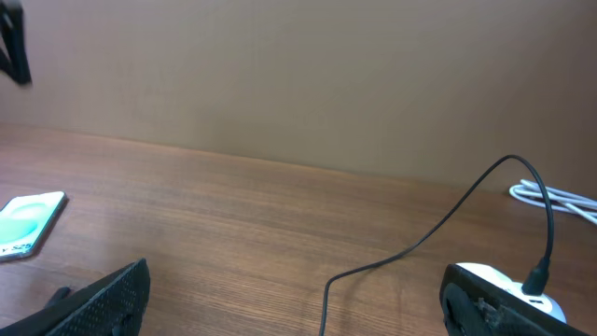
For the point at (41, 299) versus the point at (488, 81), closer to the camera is the point at (41, 299).
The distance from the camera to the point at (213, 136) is 65.5 cm.
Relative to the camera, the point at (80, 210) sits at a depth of 43.2 cm.
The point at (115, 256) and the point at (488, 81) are 61.6 cm apart.
